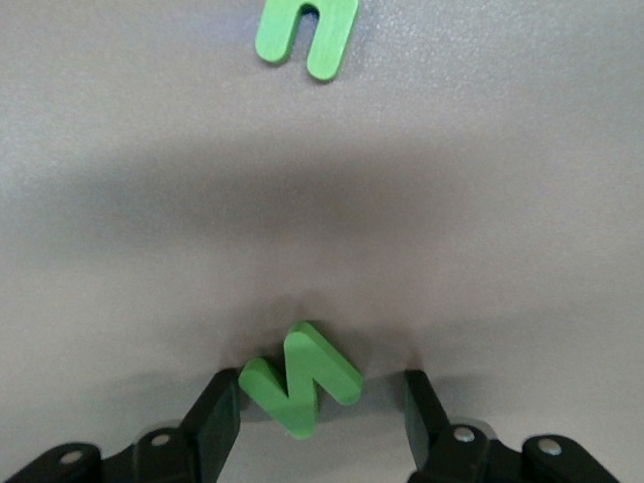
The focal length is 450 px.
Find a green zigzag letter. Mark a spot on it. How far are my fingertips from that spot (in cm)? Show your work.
Where the fingertips would meet: pixel (321, 388), depth ~ 16.4 cm
Green zigzag letter: pixel (314, 361), depth ~ 14.1 cm
Ahead = object depth - fingertip depth = 14.1 - 16.4 = -2.3 cm
Right of the fingertips ~ -0.1 cm
Down from the fingertips ~ -1.7 cm
Straight-line distance = sqrt(ahead**2 + right**2 + down**2) = sqrt((-2.3)**2 + (-0.1)**2 + (-1.7)**2) = 2.9 cm
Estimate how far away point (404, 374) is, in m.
0.150
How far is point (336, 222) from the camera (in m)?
0.137
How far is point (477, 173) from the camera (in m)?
0.133
